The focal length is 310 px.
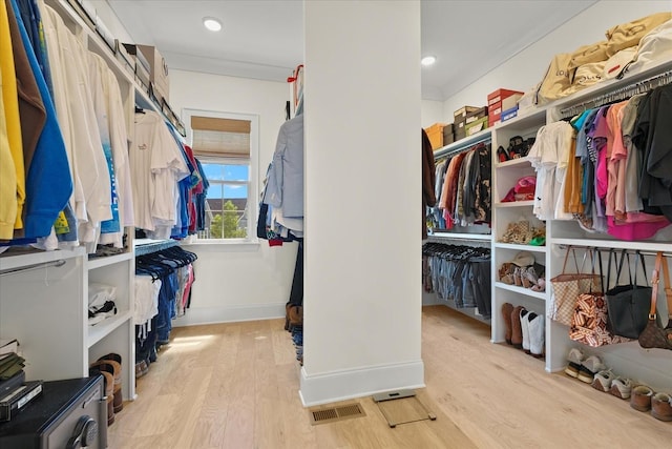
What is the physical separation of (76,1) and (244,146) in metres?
2.14

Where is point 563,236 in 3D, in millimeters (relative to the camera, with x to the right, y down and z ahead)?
(1621, 82, 2184)

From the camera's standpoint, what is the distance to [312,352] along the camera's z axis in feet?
5.65

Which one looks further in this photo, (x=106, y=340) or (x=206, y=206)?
(x=206, y=206)

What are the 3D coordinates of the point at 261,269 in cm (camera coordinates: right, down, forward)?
(-82, 50, 339)

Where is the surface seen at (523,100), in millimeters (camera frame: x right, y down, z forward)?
(1504, -994, 2457)

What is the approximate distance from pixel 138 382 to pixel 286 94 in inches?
119

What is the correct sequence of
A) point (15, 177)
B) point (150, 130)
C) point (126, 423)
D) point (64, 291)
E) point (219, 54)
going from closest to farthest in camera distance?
1. point (15, 177)
2. point (64, 291)
3. point (126, 423)
4. point (150, 130)
5. point (219, 54)

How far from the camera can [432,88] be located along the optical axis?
4.05 m

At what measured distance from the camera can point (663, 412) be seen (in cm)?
156

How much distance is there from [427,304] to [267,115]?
9.80 ft

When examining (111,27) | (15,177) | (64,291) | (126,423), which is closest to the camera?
(15,177)

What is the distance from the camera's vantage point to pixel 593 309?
6.13ft

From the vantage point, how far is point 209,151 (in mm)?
3330

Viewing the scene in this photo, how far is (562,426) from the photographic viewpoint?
4.99 ft

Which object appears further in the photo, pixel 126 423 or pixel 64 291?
pixel 126 423

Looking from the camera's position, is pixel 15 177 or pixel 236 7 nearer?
pixel 15 177

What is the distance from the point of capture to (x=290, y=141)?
186 centimetres

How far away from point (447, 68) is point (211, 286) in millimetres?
3602

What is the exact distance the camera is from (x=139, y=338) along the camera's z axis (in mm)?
1963

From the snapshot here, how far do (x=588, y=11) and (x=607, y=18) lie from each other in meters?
0.19

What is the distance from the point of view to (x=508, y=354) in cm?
240

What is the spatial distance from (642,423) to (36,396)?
268 cm
